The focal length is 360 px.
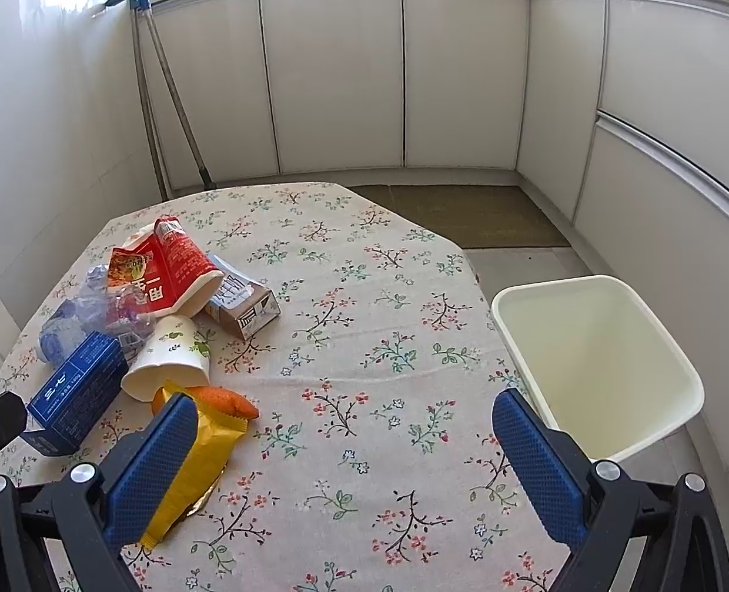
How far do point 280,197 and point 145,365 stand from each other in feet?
1.21

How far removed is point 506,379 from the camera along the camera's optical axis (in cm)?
29.3

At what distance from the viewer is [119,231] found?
52.4 centimetres

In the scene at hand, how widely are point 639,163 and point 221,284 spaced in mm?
778

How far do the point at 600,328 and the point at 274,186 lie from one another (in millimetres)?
560

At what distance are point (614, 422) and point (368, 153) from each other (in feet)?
3.24

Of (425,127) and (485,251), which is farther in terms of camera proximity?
(425,127)

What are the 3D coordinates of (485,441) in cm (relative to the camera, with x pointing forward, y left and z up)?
(25.4, -9.5, -11.2)

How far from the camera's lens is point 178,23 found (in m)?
0.73

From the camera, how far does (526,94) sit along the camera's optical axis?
950mm

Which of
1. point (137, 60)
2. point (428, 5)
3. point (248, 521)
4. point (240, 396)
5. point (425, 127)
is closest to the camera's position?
point (248, 521)

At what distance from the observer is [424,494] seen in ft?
0.74

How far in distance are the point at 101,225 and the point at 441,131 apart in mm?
1013

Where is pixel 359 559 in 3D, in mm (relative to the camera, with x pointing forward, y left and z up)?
(190, 1, -171)

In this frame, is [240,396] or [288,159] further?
[288,159]

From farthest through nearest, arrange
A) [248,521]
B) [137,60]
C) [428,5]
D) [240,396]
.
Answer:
[428,5] → [137,60] → [240,396] → [248,521]

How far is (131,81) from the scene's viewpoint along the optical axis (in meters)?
0.75

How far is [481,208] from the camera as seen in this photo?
1076 mm

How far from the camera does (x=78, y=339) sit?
0.29m

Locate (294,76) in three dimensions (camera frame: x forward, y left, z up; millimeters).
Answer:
(899, 196, 637)

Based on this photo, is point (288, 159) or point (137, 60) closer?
point (137, 60)

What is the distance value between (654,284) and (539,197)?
1.978ft

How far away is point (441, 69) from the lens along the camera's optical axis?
91.0 cm
